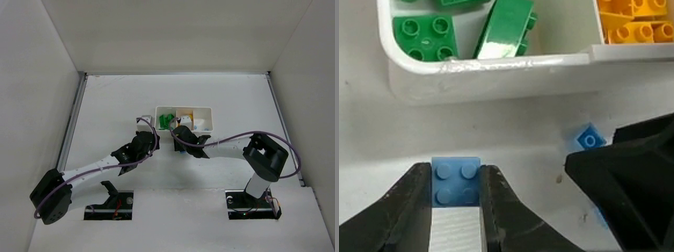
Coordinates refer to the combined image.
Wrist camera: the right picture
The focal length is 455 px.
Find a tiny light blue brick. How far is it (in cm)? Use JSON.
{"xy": [456, 181], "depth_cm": 14.6}
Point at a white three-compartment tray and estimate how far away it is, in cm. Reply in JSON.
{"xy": [490, 62], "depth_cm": 16.5}
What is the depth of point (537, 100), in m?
0.271
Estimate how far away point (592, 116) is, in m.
0.279
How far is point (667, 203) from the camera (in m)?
0.182
